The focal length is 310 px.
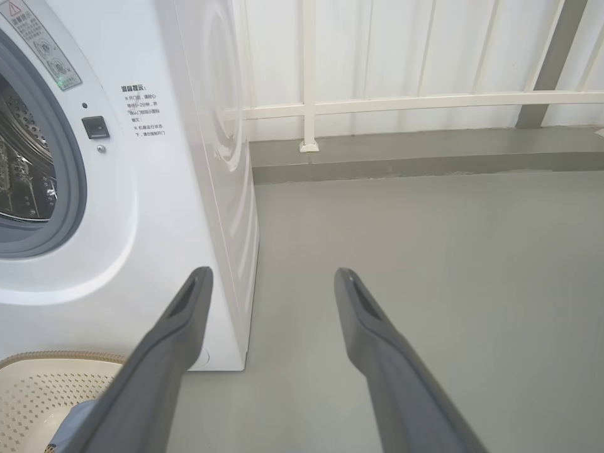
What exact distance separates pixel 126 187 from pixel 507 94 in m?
1.330

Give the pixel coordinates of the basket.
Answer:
[19, 402]

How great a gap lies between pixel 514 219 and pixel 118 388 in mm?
1086

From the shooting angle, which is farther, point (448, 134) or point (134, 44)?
point (448, 134)

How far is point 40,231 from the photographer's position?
360mm

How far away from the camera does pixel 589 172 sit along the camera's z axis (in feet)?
3.808

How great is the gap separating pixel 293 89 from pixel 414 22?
0.442 metres

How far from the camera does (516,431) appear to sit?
479 mm

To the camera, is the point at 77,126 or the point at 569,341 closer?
the point at 77,126

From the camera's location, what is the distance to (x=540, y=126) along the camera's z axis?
135.6 cm

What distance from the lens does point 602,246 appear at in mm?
839

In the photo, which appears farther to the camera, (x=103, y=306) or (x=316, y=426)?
(x=316, y=426)

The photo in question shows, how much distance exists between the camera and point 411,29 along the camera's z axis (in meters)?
1.122

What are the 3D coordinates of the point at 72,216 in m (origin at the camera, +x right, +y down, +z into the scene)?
(-0.281, -0.013, 0.349)

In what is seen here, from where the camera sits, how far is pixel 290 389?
52.8 centimetres

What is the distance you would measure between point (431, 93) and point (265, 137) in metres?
0.637

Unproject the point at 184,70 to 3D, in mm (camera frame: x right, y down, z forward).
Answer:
(-110, -145, 288)

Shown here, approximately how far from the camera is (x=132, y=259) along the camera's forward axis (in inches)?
14.47
